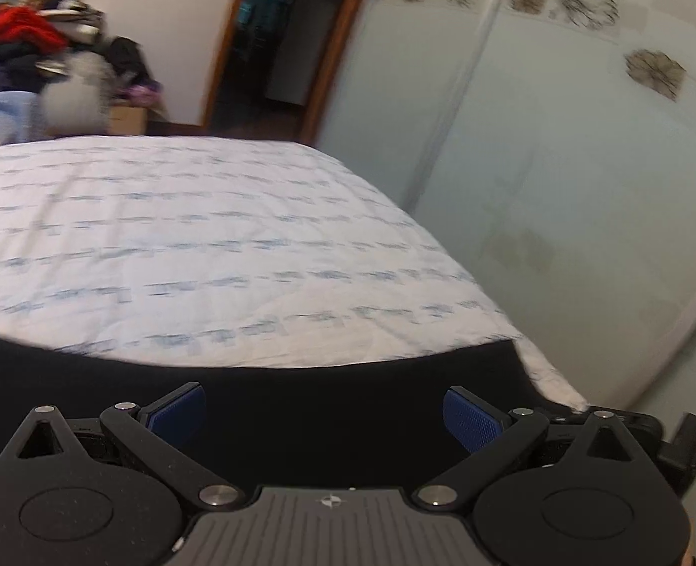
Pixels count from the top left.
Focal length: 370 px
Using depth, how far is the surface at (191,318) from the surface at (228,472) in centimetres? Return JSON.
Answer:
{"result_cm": 14.8}
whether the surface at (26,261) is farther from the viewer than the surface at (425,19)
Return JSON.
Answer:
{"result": false}
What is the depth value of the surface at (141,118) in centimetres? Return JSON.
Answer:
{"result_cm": 175.6}
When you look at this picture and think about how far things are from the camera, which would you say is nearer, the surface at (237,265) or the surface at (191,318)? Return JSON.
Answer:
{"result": "surface at (191,318)"}
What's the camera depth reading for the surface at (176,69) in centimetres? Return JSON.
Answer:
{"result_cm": 195.6}
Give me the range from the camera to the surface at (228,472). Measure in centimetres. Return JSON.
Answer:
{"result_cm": 20.6}
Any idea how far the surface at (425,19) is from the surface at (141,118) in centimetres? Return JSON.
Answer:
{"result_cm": 163.2}
